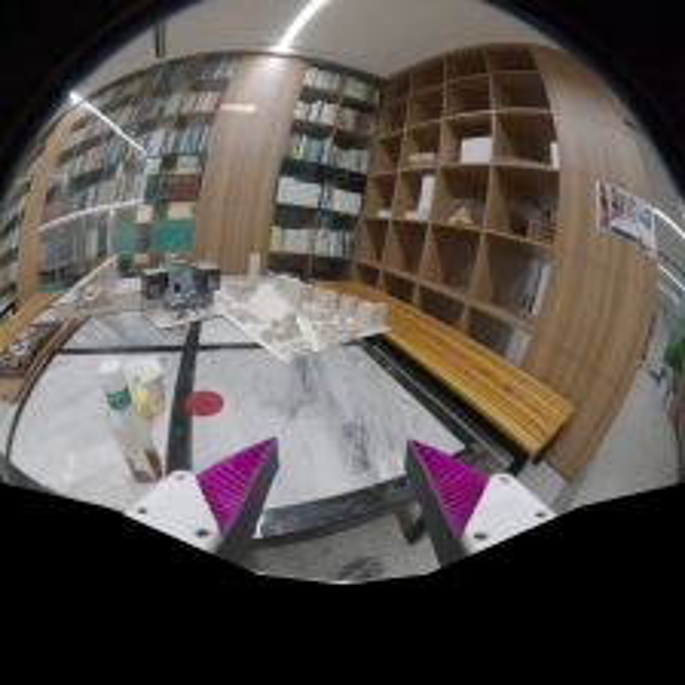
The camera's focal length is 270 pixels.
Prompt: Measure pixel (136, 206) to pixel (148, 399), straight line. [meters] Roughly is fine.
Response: 2.4 m

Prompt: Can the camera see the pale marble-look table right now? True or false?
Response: true

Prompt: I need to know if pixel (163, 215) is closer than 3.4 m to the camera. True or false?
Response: true

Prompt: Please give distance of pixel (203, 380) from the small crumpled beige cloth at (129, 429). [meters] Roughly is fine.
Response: no small crumpled beige cloth visible

